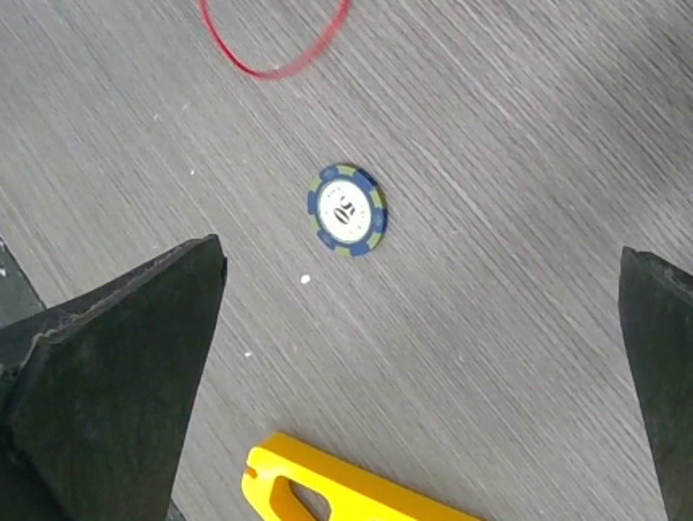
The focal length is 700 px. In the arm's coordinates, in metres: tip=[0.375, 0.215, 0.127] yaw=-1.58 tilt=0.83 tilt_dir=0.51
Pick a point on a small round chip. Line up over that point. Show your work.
Small round chip: pixel (348, 212)
Spot straight below the gripper: (574, 177)
Offset right in the image ≈ -0.098 m
Offset up in the image ≈ -0.023 m
Image right, in the arm's axes = (cos(yaw), sin(yaw)) = (cos(-1.58), sin(-1.58)) = (-0.009, -1.000)
Image up, in the arm's axes = (-sin(yaw), cos(yaw)) = (1.000, -0.009)
Move = offset right · image right + offset up · image up = -0.098 · (-0.009, -1.000) + (-0.023) · (1.000, -0.009) = (-0.022, 0.098) m
Target = tip + move = (0.375, 0.215) + (-0.022, 0.098) = (0.353, 0.313) m
Length of the move = √((-0.022)² + 0.098²) = 0.100 m
Lined up before the move (within 0.02 m)? 0.100 ≥ 0.02, so no
